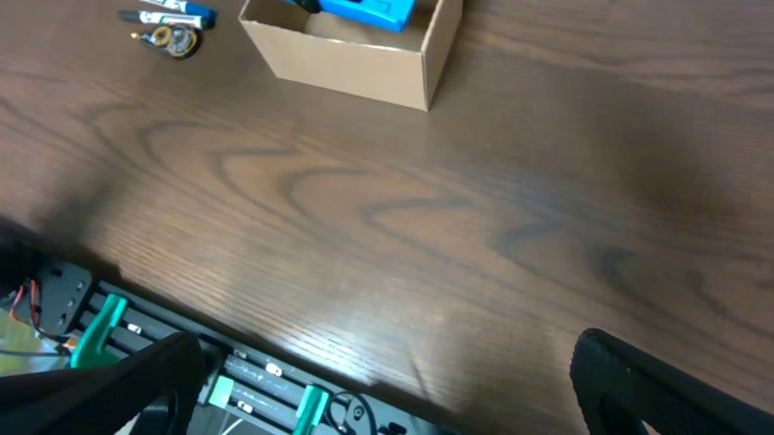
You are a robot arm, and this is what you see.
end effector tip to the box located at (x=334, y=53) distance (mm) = 349
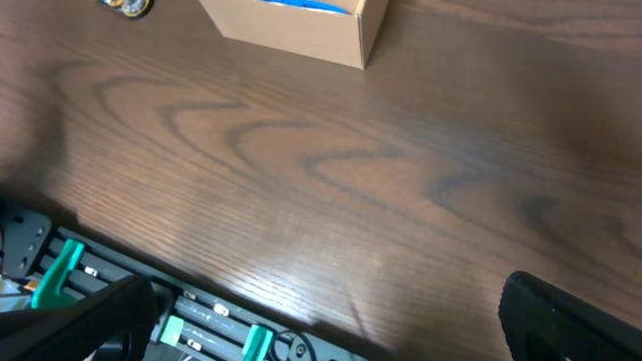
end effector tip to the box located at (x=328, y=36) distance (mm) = 341
